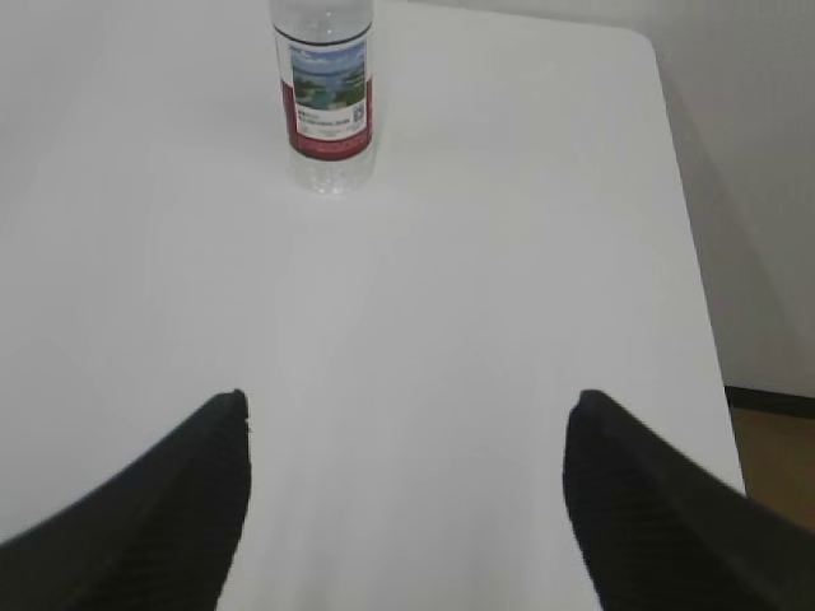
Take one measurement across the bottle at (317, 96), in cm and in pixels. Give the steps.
True size ≈ 5.4 cm
Endpoints: (282, 97), (370, 96)
Size in the image = sqrt((370 - 282)^2 + (97 - 96)^2) = 88 px
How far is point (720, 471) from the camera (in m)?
0.332
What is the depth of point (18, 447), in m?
0.315
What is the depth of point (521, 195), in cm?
45.0
